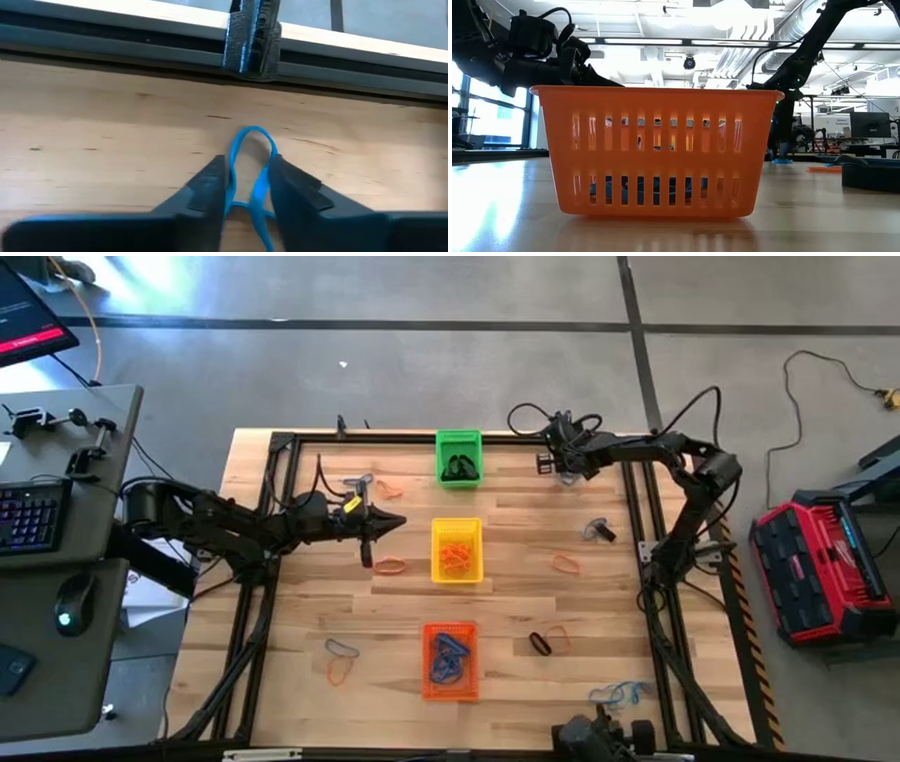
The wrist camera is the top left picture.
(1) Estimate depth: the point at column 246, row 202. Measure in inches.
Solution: It's about 4.3 in away.
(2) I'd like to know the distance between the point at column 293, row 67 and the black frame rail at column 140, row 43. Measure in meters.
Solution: Just about 0.070 m.
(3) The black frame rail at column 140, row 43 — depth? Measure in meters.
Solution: The depth is 0.099 m.
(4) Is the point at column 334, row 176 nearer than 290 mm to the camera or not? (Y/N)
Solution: Y
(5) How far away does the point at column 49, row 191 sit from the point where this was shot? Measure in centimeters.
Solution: About 9.7 cm.
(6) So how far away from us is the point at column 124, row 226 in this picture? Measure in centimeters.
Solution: 3.3 cm.
